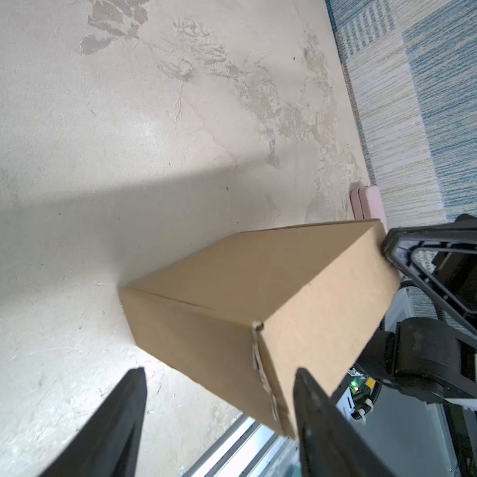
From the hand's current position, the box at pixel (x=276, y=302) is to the right.
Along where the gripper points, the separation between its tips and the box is 3.0 cm.
